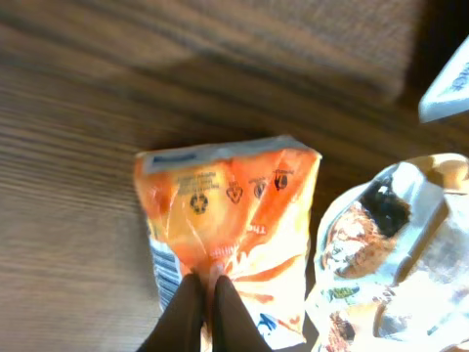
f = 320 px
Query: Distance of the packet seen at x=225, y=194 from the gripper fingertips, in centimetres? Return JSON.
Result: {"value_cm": 3.2}
